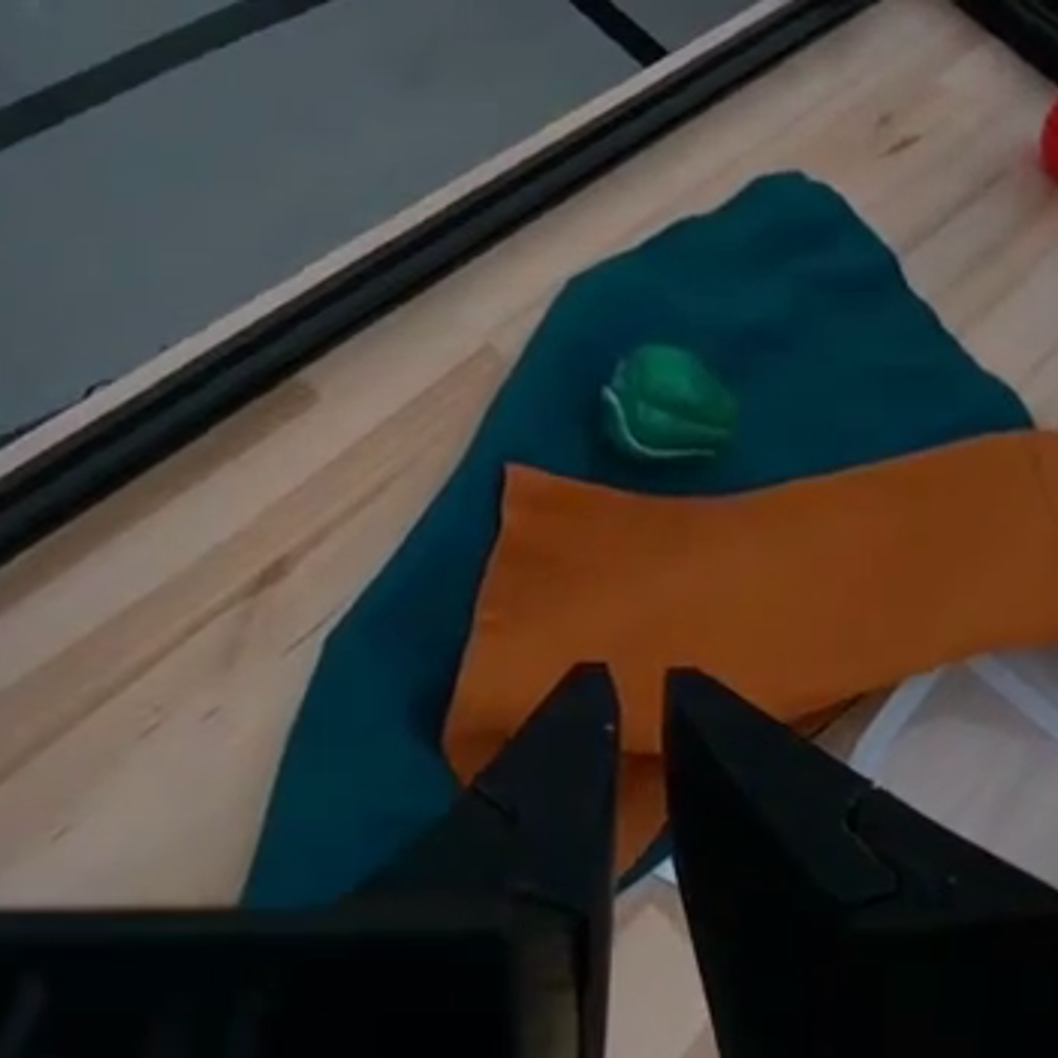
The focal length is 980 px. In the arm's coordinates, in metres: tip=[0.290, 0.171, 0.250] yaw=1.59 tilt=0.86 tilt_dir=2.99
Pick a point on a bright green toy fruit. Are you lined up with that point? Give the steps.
Bright green toy fruit: at (670, 408)
Spot straight below the gripper: (435, 963)
Error right in the picture ≈ 0.079 m
Error up in the picture ≈ 0.208 m
Picture right, in the arm's axes = (cos(yaw), sin(yaw)) = (cos(1.59), sin(1.59)) = (-0.019, 1.000)
Picture up, in the arm's axes = (-sin(yaw), cos(yaw)) = (-1.000, -0.019)
Move = error right × picture right + error up × picture up = 0.079 × (-0.019, 1.000) + 0.208 × (-1.000, -0.019) = (-0.210, 0.075) m
New position = tip + move = (0.290, 0.171) + (-0.210, 0.075) = (0.080, 0.246) m
Distance to move = √((-0.210)² + 0.075²) = 0.223 m
Lined up (within 0.02 m)? 0.223 ≥ 0.02, so no
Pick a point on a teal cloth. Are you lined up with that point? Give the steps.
Teal cloth: at (764, 284)
Spot straight below the gripper: (435, 963)
Error right in the picture ≈ 0.140 m
Error up in the picture ≈ 0.307 m
Picture right, in the arm's axes = (cos(yaw), sin(yaw)) = (cos(1.59), sin(1.59)) = (-0.019, 1.000)
Picture up, in the arm's axes = (-sin(yaw), cos(yaw)) = (-1.000, -0.019)
Move = error right × picture right + error up × picture up = 0.140 × (-0.019, 1.000) + 0.307 × (-1.000, -0.019) = (-0.310, 0.134) m
New position = tip + move = (0.290, 0.171) + (-0.310, 0.134) = (-0.020, 0.305) m
Distance to move = √((-0.310)² + 0.134²) = 0.338 m
Lined up (within 0.02 m)? 0.338 ≥ 0.02, so no
